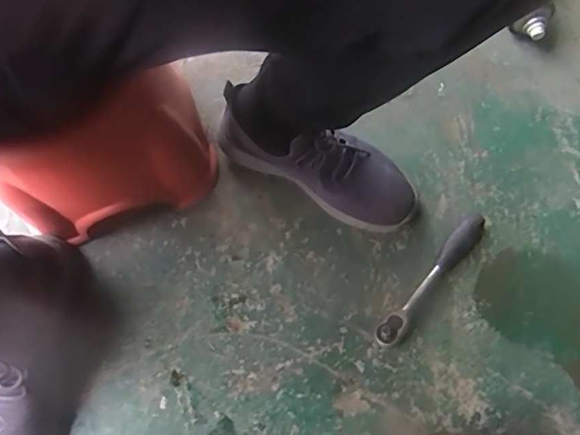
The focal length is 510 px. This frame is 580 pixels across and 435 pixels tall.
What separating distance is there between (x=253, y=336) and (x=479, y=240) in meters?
0.29

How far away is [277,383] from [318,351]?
5.8 centimetres

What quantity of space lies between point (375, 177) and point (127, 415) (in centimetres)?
39.4

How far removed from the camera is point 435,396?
0.55 metres

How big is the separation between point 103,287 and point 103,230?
2.76 inches

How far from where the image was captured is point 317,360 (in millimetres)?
576

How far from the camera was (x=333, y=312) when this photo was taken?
1.950 feet

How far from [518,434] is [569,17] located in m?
0.55

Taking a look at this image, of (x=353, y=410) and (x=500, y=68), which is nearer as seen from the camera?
(x=353, y=410)

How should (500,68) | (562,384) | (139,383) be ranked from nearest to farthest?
(562,384) < (139,383) < (500,68)

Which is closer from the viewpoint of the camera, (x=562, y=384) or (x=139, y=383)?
(x=562, y=384)

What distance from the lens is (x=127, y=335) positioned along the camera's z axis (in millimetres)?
614

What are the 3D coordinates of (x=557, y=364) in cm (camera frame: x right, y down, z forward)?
(29.7, 16.3, 54.3)

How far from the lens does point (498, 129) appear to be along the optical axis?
645 millimetres

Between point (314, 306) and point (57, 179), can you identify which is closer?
point (57, 179)

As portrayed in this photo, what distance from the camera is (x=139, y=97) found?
53.7cm

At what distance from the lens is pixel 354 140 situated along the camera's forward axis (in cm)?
62.4

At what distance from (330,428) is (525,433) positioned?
208 millimetres

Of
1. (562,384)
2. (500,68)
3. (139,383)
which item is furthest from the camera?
(500,68)

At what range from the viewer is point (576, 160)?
2.035 feet

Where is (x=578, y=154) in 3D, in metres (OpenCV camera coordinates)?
(0.367, -0.081, 0.623)

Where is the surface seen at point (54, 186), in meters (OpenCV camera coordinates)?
(-0.246, -0.032, 0.550)

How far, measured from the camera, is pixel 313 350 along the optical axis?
58.0cm
